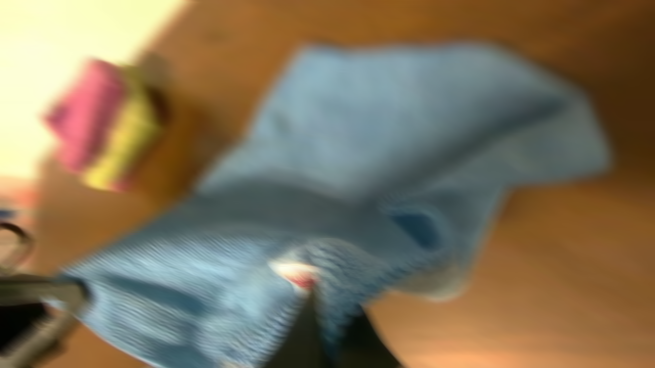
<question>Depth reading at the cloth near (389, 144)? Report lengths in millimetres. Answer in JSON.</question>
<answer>{"value_mm": 255}</answer>
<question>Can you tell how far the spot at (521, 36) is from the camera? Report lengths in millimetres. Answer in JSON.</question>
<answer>{"value_mm": 214}</answer>
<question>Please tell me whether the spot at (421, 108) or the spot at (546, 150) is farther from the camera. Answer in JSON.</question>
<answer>{"value": "spot at (421, 108)"}</answer>
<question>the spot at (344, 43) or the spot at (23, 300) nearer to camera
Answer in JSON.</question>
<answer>{"value": "spot at (23, 300)"}</answer>
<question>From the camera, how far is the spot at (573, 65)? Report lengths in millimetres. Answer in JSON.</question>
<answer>{"value_mm": 195}</answer>
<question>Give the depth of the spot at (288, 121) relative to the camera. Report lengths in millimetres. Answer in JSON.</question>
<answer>{"value_mm": 324}</answer>
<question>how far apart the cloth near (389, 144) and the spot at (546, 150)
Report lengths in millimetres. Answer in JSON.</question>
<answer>{"value_mm": 102}</answer>
